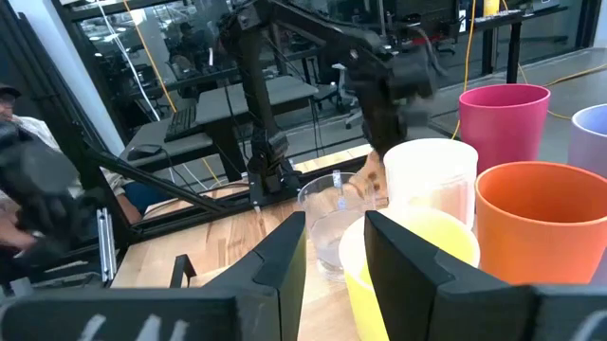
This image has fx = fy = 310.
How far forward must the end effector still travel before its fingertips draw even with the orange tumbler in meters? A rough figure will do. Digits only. 0.12
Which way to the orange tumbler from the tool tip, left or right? right
